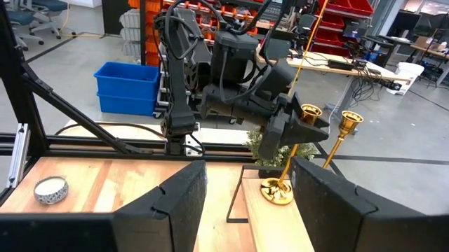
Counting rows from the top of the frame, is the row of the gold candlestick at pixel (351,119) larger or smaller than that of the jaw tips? Smaller
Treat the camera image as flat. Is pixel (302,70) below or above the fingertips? Above
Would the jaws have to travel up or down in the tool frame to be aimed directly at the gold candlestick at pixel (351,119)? Down
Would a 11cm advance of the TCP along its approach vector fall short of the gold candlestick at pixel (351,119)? Yes
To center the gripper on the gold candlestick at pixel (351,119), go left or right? Right
